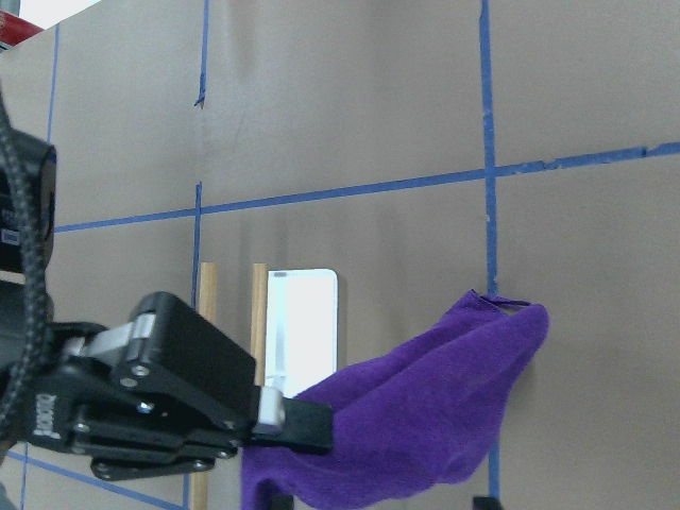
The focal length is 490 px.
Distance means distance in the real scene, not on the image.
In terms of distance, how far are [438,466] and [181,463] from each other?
0.408 feet

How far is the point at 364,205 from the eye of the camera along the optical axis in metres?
0.549

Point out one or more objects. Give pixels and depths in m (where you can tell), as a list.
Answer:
- rack [302,318]: 0.576 m
- towel [425,425]

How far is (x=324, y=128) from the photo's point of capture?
58.7 cm

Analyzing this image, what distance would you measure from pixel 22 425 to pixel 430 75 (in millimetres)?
472

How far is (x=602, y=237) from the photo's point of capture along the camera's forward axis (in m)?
0.422

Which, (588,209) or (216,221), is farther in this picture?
(216,221)

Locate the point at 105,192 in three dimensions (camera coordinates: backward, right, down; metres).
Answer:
(-0.807, -0.387, -0.100)

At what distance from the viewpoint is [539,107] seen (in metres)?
0.460

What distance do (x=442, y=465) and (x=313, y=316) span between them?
33.4 centimetres

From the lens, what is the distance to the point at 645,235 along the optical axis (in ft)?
1.330

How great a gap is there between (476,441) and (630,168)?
26.6 cm

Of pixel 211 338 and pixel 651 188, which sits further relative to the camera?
pixel 651 188

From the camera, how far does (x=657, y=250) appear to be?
400 mm

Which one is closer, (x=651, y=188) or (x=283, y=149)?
(x=651, y=188)

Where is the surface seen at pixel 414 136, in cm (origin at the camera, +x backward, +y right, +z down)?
(-52.4, 7.8, -12.5)

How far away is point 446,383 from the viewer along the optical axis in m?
0.306

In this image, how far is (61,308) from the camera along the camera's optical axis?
0.848m
